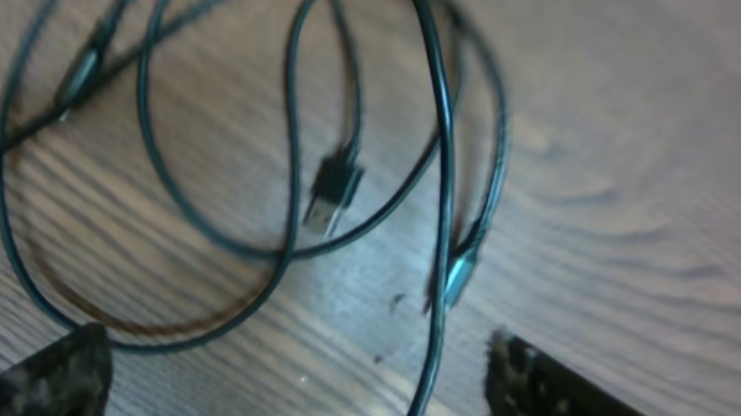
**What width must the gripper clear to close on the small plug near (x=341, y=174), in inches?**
roughly 0.6 in

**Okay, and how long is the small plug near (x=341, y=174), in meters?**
roughly 0.032 m

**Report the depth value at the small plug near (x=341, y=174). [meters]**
roughly 0.192 m

